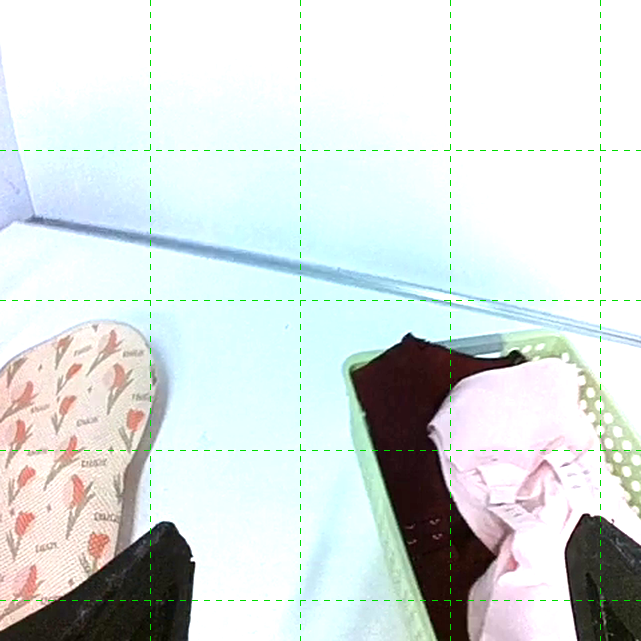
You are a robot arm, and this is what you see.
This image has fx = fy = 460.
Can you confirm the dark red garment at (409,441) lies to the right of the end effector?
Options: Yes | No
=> Yes
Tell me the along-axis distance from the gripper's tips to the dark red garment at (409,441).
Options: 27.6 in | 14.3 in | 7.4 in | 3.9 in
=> 7.4 in
